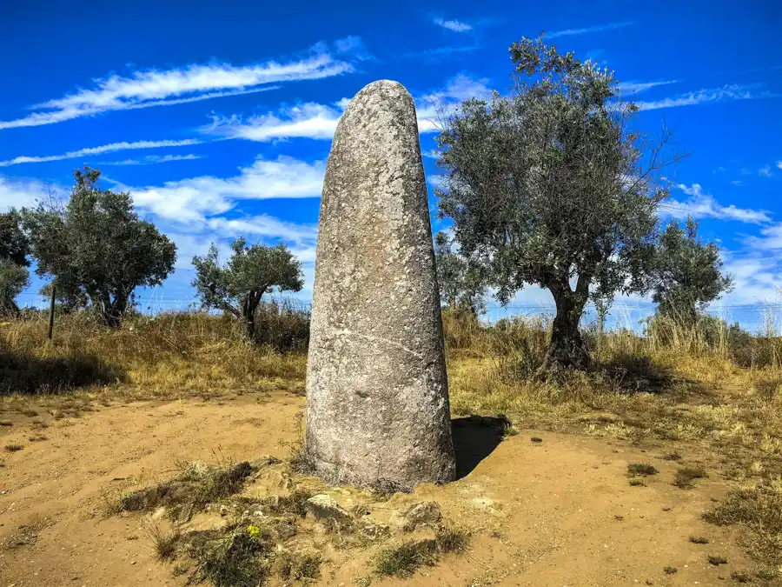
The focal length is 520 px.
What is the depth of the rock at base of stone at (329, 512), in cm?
418.8
